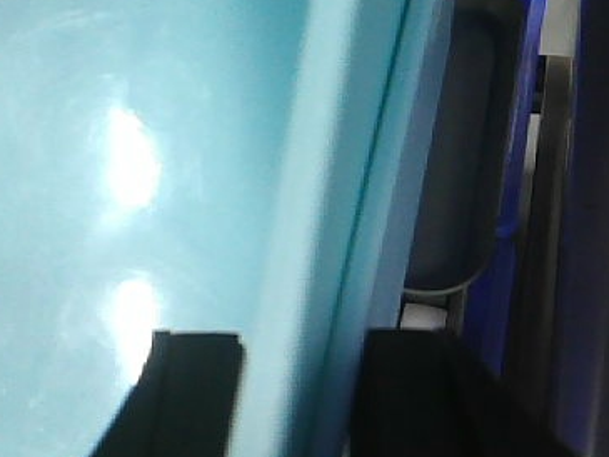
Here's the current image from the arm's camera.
range to pixel <135, 314> (metres):
0.196
pixel <140, 359> vs pixel <566, 296> nearer:
pixel <140, 359>
lens-to-pixel <97, 190> distance (metres):
0.195
pixel <212, 160> z distance from camera (metres):
0.193
measured depth of pixel <37, 271> (metres):
0.198
estimated 3D distance, pixel <97, 190> to pixel <189, 172> (metres):
0.022
